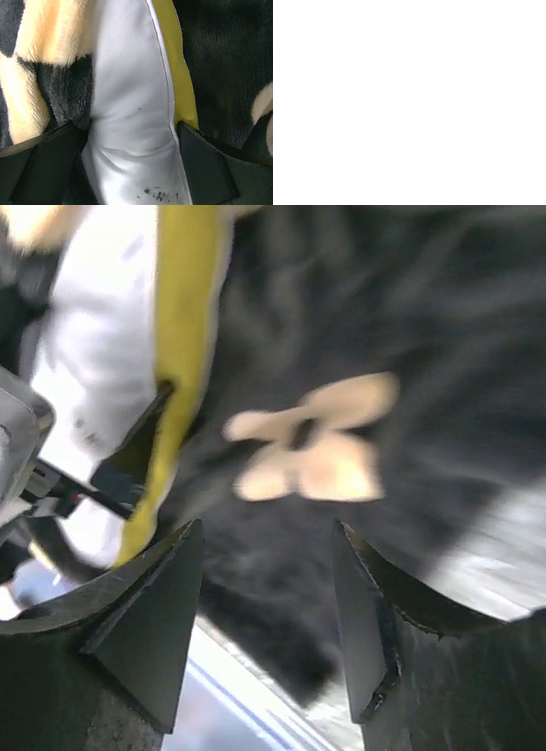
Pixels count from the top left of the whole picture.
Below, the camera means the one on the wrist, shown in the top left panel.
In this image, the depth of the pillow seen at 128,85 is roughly 11.3 cm.
